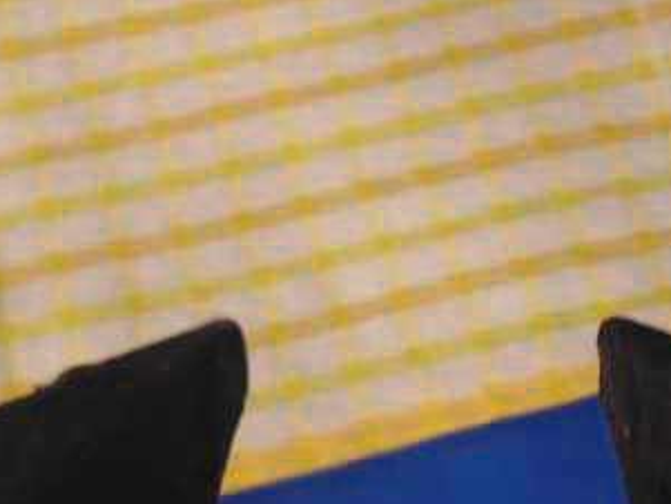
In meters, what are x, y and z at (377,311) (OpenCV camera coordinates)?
(0.009, 0.012, 0.304)

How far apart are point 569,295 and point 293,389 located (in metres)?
0.06

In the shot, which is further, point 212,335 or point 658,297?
point 658,297

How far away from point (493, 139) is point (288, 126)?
0.04m

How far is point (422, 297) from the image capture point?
30.5cm

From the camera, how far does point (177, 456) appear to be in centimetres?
12.9

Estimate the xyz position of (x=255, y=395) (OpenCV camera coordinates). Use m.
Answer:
(-0.016, 0.030, 0.299)

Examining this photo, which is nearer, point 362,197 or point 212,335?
point 212,335

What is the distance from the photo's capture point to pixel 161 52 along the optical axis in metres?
0.33

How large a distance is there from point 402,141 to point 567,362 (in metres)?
0.06

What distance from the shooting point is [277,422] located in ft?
0.97

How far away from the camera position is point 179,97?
1.074 ft

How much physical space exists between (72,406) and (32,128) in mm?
215

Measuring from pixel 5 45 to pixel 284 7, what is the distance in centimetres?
6.3

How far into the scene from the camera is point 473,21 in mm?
330

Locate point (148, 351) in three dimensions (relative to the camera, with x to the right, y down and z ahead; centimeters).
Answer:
(-1.7, 0.9, 13.7)

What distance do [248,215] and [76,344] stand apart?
0.04 meters

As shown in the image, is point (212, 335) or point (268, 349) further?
point (268, 349)

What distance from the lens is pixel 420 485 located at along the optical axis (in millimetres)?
293

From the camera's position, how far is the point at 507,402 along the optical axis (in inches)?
11.63

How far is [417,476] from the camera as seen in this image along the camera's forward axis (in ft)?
0.96
